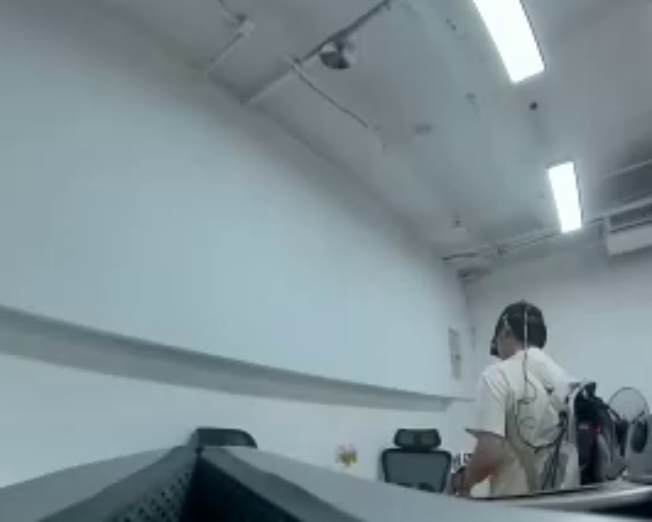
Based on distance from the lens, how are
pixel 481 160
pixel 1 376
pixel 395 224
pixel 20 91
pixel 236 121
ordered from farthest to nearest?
1. pixel 395 224
2. pixel 481 160
3. pixel 236 121
4. pixel 20 91
5. pixel 1 376

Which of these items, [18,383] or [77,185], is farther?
[77,185]

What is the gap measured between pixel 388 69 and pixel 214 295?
1.822 m

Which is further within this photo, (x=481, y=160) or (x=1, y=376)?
(x=481, y=160)

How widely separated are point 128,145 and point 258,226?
0.838 meters

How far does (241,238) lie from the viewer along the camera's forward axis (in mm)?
1887

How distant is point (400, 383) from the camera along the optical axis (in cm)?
298.1

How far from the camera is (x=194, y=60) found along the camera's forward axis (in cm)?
192.0

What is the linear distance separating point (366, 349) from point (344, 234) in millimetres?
837

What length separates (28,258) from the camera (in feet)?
3.188

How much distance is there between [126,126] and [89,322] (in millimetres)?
924

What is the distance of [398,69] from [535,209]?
2.383 m

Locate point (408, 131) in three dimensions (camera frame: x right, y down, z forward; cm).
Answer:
(65.3, -97.5, 286.8)

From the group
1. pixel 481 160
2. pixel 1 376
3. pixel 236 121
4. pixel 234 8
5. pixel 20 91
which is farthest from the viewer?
pixel 481 160

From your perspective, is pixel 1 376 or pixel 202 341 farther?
pixel 202 341

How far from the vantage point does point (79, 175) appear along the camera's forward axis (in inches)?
47.43

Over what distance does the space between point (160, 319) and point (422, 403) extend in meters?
2.908

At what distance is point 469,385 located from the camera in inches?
175.90

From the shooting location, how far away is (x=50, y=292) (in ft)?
3.330

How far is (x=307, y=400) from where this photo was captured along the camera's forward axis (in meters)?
2.221

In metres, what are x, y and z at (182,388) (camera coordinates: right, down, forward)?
(-0.621, 0.590, 1.534)

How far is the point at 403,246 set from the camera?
12.038 feet

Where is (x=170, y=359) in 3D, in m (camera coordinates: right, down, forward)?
(-0.675, 0.450, 1.520)
